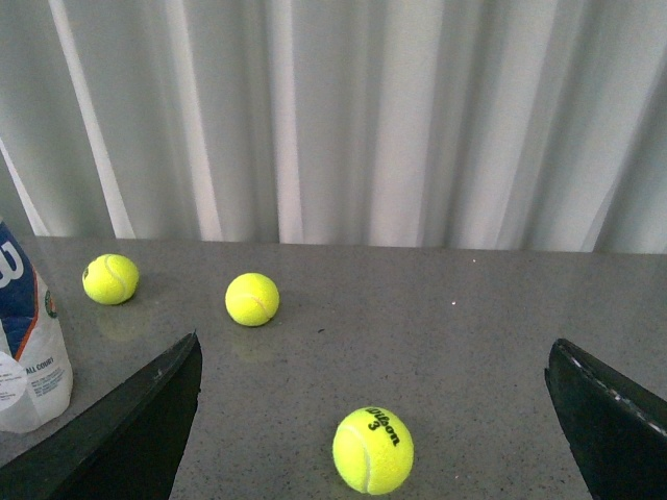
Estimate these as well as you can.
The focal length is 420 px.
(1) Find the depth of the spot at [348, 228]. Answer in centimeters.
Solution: Approximately 76.0 centimeters.
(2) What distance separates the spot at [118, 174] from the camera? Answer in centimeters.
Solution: Approximately 66.0 centimeters.
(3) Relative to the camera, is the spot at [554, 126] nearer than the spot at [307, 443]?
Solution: No.
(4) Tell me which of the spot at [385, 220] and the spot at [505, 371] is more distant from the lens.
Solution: The spot at [385, 220].
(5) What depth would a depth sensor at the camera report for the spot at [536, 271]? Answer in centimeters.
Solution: Approximately 67.2 centimeters.
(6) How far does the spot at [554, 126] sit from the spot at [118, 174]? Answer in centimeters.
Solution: Approximately 70.2 centimeters.
